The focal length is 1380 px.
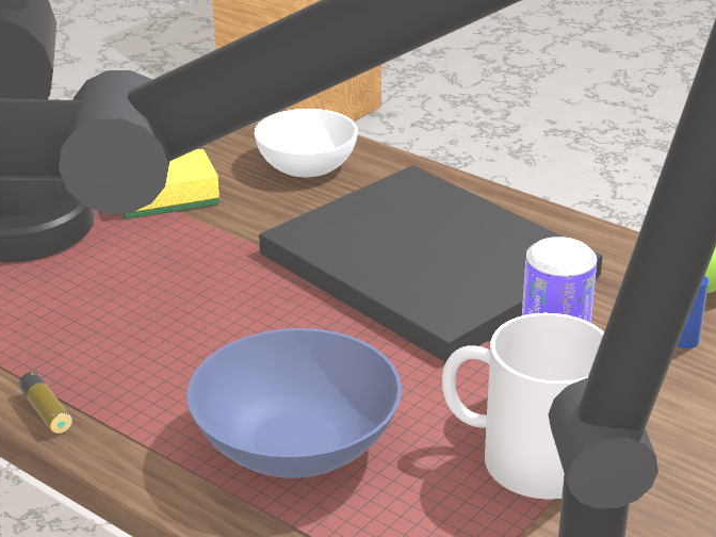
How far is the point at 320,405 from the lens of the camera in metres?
1.09

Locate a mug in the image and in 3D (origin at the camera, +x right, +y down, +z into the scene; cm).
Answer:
(523, 397), at (11.5, 9.0, 96.0)

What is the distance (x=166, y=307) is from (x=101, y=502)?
0.799 ft

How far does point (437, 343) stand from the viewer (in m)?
1.14

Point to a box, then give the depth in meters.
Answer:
(415, 258), 1.243 meters

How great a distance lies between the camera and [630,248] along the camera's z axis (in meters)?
1.30

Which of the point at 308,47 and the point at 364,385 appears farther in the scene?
the point at 364,385

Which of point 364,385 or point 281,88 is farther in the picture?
point 364,385

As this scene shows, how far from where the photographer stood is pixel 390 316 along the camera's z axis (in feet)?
3.86

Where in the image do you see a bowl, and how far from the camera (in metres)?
[294, 400], 1.090 metres

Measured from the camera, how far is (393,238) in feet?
4.18

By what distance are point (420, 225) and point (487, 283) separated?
0.382ft

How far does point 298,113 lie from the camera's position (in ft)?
4.81

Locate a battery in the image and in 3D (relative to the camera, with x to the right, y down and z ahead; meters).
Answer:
(45, 403), at (-0.241, 0.104, 1.072)

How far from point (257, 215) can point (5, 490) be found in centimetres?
81.9

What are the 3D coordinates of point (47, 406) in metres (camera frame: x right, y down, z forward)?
(-0.239, 0.106, 1.069)

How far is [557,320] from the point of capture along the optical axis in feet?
3.34

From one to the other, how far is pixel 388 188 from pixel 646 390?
2.019ft

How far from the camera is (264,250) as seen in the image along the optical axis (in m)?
1.28

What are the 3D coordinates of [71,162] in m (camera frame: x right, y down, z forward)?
(-0.139, -0.052, 0.676)
